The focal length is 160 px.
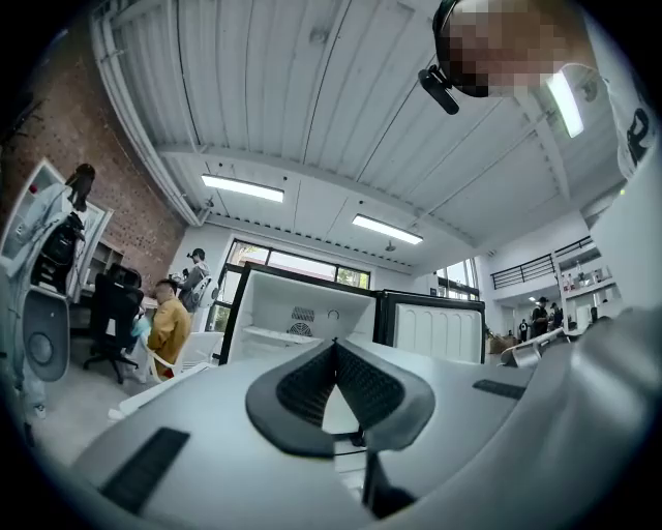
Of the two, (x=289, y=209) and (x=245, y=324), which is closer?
(x=245, y=324)

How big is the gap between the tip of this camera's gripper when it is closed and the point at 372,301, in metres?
0.388

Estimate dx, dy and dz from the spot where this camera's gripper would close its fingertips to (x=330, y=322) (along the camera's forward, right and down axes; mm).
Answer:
(506, -18, 187)

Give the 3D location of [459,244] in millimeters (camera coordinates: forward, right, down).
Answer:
(2583, 2511, -379)

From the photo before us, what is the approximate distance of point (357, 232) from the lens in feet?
10.286

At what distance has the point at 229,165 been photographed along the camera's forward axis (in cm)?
181.3

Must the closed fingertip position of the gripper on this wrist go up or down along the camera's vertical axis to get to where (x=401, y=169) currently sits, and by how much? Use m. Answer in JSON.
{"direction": "up", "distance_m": 1.211}

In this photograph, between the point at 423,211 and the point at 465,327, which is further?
the point at 423,211

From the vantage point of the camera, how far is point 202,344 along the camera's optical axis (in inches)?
40.52

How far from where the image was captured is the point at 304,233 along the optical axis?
3.471m

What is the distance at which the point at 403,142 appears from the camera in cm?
133.2

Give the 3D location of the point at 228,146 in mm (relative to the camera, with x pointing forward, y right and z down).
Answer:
(1536, -1378, -1549)

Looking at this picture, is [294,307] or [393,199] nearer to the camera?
[294,307]

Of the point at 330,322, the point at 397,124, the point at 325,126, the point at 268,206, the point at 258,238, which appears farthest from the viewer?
the point at 258,238

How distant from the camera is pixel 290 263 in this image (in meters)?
3.651

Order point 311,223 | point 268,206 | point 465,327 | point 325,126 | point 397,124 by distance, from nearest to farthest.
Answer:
point 465,327 < point 397,124 < point 325,126 < point 268,206 < point 311,223

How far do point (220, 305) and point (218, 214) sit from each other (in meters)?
2.119

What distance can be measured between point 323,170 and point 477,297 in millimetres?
7827

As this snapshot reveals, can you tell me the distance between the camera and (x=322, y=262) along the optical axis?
3.896m

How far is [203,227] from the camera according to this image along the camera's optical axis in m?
3.062

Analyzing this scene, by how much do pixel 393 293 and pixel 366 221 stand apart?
1.839 metres

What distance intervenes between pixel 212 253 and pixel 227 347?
365.9 centimetres

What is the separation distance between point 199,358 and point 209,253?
9.004ft

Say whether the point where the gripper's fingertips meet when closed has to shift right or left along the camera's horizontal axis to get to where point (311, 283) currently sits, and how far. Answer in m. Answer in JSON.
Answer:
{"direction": "left", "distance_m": 0.067}

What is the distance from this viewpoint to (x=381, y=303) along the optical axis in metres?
0.447

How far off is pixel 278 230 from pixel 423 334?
11.645 ft

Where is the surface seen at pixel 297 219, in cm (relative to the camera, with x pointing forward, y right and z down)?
(300.6, -70.6, -87.8)
